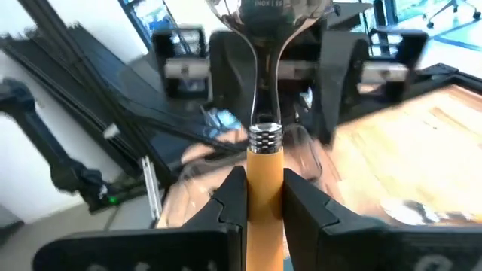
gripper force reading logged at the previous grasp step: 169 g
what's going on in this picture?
a black gripper is holding a utensil upright, with a blurry workspace and robot hardware behind it.
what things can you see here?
utensil, black gripper, wooden surface, clear container, black robot parts
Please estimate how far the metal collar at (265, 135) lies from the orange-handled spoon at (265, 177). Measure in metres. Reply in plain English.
I get 0.015 metres.
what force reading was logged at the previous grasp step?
the logged reading was 169 g.
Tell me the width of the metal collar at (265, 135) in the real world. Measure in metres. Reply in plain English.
I'd put it at 0.013 metres.
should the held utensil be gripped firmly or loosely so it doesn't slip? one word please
firmly
